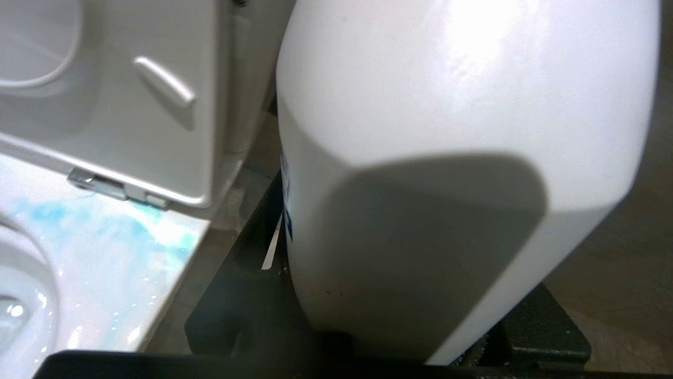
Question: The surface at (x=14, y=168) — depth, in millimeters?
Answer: 335 millimeters

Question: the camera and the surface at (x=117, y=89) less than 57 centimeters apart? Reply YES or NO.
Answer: YES

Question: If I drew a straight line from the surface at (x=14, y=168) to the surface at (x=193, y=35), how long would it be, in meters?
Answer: 0.286 meters

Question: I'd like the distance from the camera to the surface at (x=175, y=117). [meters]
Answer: 0.252 meters

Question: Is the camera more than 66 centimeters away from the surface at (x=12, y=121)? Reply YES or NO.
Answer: NO

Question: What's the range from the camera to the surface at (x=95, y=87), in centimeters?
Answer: 23.9 centimeters

